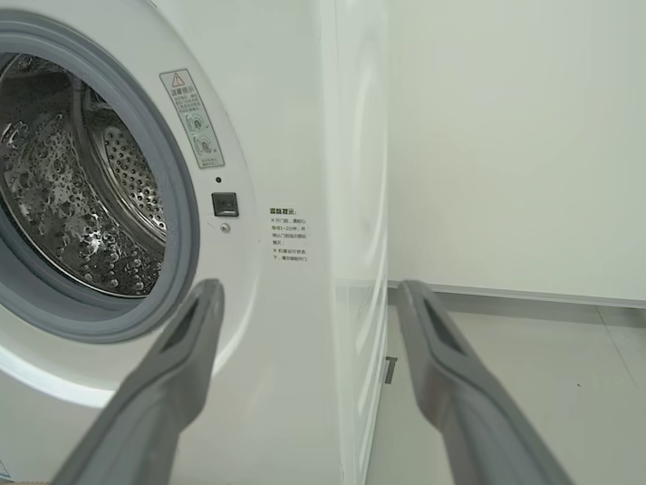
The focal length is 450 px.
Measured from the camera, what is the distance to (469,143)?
902 mm

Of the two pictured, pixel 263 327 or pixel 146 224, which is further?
pixel 146 224

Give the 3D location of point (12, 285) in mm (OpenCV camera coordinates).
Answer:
(-357, 49, 481)

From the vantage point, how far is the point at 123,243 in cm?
72.0

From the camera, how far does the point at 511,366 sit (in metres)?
0.886

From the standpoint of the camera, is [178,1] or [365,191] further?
[365,191]

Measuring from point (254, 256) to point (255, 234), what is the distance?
2.1 cm

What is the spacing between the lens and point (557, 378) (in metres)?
0.851

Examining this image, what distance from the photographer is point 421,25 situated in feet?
2.726

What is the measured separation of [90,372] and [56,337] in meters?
0.056

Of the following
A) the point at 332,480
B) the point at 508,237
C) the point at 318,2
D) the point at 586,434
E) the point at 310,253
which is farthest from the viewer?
the point at 508,237

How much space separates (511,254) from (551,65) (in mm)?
377

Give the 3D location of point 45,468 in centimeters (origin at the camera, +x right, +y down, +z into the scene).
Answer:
(-38.7, 31.6, 58.1)

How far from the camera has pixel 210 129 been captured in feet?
1.134

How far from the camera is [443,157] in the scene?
926 millimetres

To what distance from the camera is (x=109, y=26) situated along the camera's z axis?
32.6 cm

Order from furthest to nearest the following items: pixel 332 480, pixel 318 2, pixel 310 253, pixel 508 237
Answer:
pixel 508 237, pixel 332 480, pixel 310 253, pixel 318 2

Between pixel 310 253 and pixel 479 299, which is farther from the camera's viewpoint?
pixel 479 299

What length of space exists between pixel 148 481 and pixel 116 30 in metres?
0.355

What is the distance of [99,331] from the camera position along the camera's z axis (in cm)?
47.1

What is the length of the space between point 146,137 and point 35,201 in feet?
1.134

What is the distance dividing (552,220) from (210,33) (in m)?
0.833

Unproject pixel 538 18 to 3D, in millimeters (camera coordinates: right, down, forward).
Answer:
(366, -382, 784)
